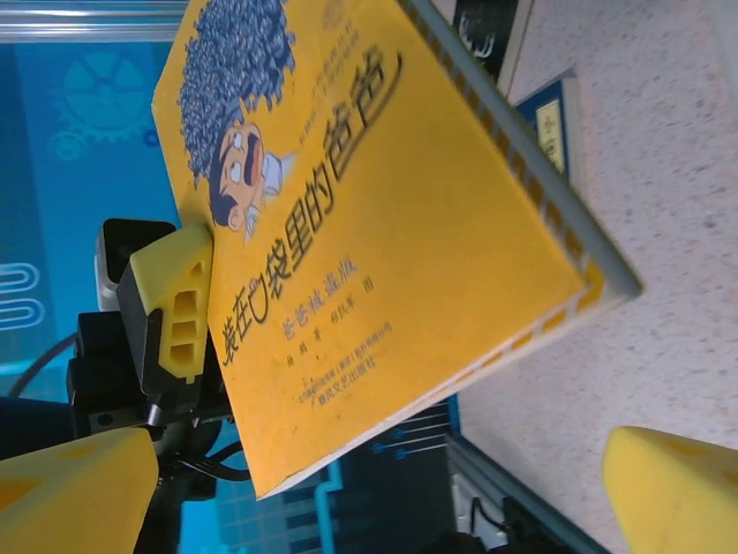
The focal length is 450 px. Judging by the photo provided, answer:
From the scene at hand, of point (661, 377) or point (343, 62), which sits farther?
point (661, 377)

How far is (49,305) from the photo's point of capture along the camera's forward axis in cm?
67.3

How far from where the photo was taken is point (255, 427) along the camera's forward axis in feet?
0.52

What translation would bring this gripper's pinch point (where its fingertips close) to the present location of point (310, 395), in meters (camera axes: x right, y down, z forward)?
(-0.019, -0.001, 0.039)

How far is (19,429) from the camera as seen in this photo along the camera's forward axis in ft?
0.76

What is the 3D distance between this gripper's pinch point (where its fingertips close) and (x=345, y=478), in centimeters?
73.2

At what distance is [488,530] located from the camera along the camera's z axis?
2.128ft

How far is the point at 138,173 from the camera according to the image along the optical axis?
706 millimetres

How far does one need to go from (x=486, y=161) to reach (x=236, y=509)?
773 mm

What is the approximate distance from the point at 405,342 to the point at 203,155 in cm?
13.6

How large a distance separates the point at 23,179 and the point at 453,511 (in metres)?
0.89

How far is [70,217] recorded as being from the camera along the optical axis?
681mm

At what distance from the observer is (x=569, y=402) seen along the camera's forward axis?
0.43 meters

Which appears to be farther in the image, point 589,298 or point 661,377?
point 661,377

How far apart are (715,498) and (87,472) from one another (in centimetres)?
9.6

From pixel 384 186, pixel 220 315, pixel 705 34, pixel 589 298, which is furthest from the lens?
pixel 705 34

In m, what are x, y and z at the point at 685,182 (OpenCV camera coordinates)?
(0.201, -0.063, 0.285)

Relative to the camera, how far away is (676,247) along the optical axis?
0.979 ft

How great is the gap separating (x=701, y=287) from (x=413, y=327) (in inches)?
10.60

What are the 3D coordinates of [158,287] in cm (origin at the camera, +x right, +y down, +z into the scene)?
(-8.3, 0.2, 17.7)

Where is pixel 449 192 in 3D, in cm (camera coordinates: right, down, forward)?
(1.7, -1.9, 9.7)

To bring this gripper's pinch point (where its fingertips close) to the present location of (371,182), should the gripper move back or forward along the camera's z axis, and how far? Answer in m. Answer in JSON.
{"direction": "forward", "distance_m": 0.021}

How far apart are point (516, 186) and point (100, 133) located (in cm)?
78.2

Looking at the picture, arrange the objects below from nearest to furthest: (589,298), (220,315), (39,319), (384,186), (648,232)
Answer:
(589,298) < (384,186) < (220,315) < (648,232) < (39,319)

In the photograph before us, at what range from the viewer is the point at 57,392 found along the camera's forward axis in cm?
64.8

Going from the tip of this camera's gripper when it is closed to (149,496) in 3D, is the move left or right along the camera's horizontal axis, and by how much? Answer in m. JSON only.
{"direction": "left", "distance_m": 0.048}

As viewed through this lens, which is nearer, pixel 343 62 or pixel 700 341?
pixel 343 62
